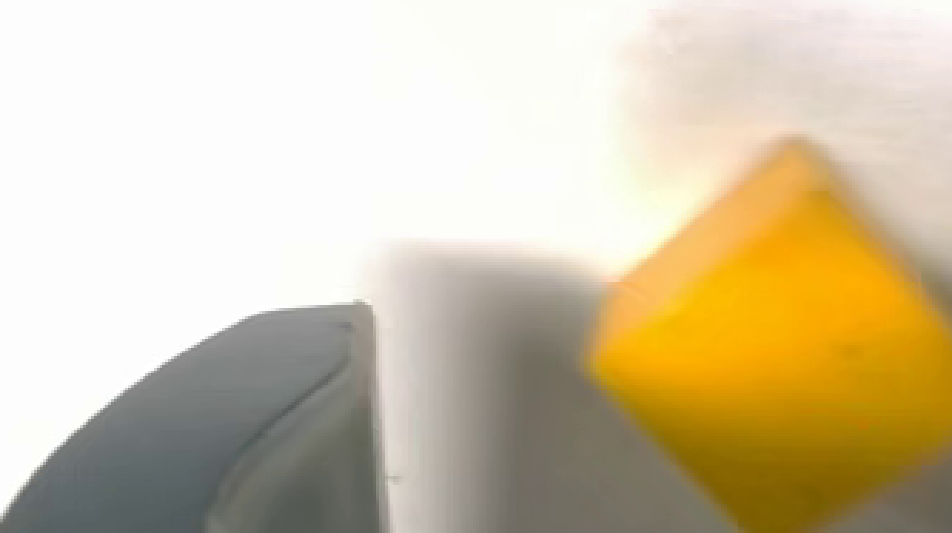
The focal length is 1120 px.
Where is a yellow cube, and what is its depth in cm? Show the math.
Position in the image: (788, 360)
Opposite edges: (674, 457), (908, 266)
Size in pixels = √((908 - 674)² + (457 - 266)²) = 302 px
Real size ≈ 4.0 cm
Depth = focal length × real size / size in pixels = 1120 × 4.0 / 302 = 14.8 cm
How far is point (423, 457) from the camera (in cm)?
21.9
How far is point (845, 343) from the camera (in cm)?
15.1
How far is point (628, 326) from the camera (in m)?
0.163
